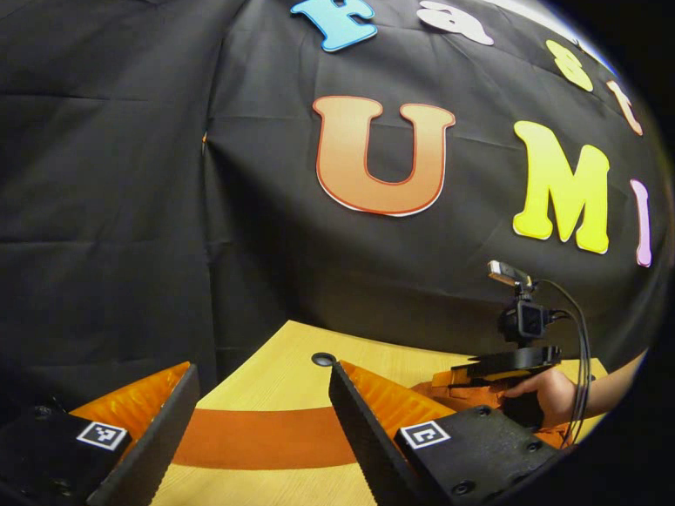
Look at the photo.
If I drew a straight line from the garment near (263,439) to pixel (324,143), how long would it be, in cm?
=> Roughly 63.6 cm in a straight line.
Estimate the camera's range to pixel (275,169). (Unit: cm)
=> Around 59.5 cm.
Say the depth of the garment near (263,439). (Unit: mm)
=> Estimated at 290 mm.
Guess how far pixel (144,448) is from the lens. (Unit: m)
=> About 0.050 m.
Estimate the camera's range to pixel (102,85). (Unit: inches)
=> About 13.8 in.
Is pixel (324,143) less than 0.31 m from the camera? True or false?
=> False.
